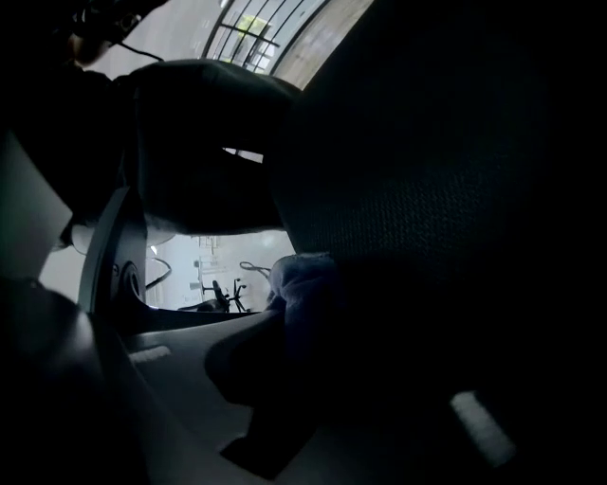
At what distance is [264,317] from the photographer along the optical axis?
8.2 centimetres

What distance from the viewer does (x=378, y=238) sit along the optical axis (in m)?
0.081

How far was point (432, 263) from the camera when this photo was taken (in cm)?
7.6

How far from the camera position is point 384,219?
7.8 cm

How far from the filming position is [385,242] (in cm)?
7.9

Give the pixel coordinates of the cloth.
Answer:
(299, 284)

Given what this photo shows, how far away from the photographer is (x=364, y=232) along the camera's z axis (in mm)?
88

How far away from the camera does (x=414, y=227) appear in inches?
2.66
